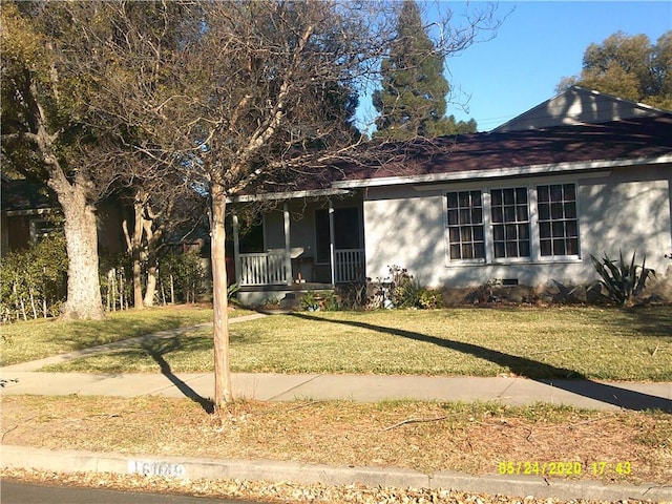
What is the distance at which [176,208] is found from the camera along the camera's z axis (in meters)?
19.2

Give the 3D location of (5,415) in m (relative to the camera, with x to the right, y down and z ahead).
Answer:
(-3.77, 1.86, 7.47)

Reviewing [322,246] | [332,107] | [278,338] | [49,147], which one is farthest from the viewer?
[322,246]

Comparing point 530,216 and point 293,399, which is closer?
point 293,399

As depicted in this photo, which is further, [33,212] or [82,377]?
[33,212]

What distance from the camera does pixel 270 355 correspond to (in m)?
10.2

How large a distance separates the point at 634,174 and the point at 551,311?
3.73 m

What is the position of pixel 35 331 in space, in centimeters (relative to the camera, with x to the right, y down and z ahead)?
(-653, 172, 1420)

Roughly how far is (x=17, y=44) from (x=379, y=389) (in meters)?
9.63

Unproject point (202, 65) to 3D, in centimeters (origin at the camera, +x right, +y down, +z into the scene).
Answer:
(-154, -214, 752)

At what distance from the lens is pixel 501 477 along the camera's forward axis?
4797 mm

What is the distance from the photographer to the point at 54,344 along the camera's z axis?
12.5 meters

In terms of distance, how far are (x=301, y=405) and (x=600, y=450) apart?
310 cm

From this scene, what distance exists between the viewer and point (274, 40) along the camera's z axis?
25.7 feet

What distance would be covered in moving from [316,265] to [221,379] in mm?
13846

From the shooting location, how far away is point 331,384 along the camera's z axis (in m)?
8.14

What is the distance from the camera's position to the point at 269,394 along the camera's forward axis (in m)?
7.75

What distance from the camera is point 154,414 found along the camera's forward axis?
7156 millimetres

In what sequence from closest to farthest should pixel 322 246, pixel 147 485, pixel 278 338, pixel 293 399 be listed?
pixel 147 485 < pixel 293 399 < pixel 278 338 < pixel 322 246

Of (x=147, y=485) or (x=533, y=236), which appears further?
(x=533, y=236)

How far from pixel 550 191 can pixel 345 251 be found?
5768mm

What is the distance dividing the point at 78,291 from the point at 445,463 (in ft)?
41.8

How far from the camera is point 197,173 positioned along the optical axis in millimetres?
6703
